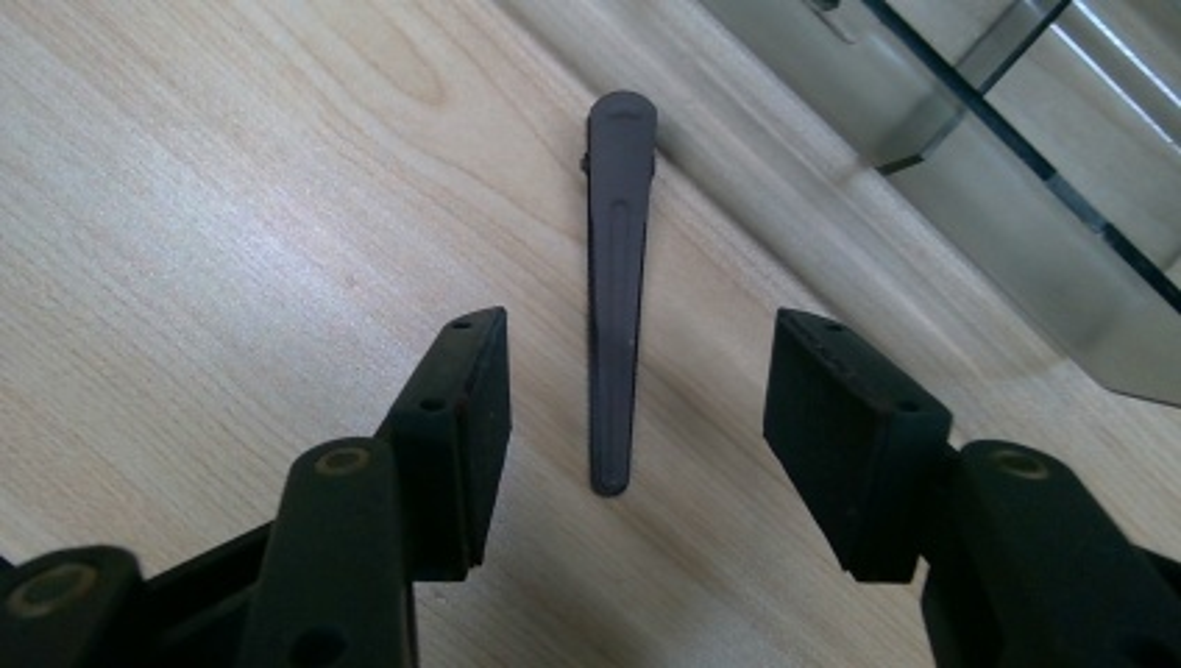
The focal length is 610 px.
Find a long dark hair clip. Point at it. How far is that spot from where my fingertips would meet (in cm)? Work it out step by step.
Where the fingertips would meet: at (636, 380), depth ≈ 11.2 cm
Long dark hair clip: at (616, 279), depth ≈ 11.6 cm
Forward = object depth - fingertip depth = 11.6 - 11.2 = 0.4 cm
Right of the fingertips ≈ -0.3 cm
Down from the fingertips ≈ -1.9 cm
Distance = √(forward² + right² + down²) = √(0.4² + (-0.3)² + (-1.9)²) = 2.0 cm
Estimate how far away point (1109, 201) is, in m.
0.122
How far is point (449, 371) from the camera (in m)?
0.081
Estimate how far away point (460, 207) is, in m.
0.122
